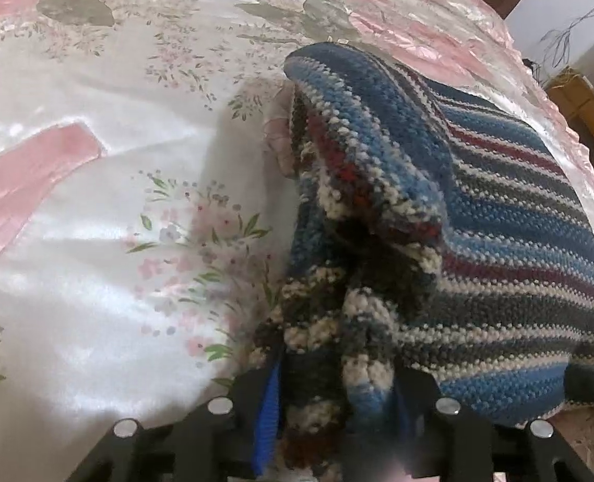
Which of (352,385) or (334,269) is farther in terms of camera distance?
(334,269)

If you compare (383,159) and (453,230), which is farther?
(453,230)

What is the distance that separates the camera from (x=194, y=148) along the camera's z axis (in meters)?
0.149

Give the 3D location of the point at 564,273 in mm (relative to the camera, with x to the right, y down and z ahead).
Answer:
(147, 14, 132)

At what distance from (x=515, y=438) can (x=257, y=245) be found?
12.0cm

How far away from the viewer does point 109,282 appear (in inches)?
3.91

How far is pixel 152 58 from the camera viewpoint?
0.570 ft

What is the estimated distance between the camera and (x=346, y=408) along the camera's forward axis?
87mm

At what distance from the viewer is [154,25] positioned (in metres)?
0.196

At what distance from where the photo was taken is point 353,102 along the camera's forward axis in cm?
11.5

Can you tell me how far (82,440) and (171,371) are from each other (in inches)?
1.64

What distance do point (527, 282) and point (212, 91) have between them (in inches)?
8.02

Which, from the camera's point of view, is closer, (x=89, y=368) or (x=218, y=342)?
(x=89, y=368)

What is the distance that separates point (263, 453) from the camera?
6.5 cm

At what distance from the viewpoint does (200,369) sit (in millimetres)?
100

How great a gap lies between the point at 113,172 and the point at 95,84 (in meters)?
0.075

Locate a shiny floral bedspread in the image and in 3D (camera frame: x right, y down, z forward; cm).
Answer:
(69,199), at (-9.3, -1.9, 10.7)

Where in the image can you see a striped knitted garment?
[502,251]

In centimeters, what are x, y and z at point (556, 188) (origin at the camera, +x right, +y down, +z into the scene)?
(17.7, -4.2, 16.8)
